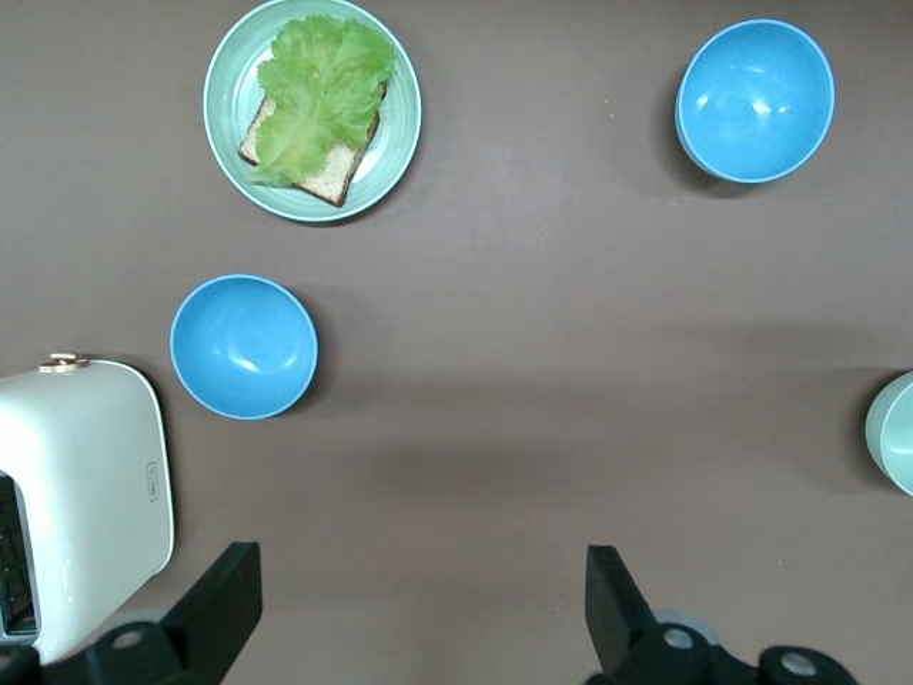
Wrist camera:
[request] Is the bread slice at pixel (331, 181) inside a full-height crop that spans from the image's left edge to the gripper?
[reply] yes
[request] To pass between the white toaster at pixel (87, 520) and the bread slice at pixel (331, 181) without going around either, which side of the bread slice at pixel (331, 181) should the fingers skim past, left or right?
[reply] left
[request] Should a centred tool travel towards or away from the right side of the frame to grab the white toaster at pixel (87, 520)?
[reply] away from
[request] Where should a robot be, left or right of the blue bowl at pixel (243, 334), to pull it away from the side edge of the picture it's nearest?
[reply] right
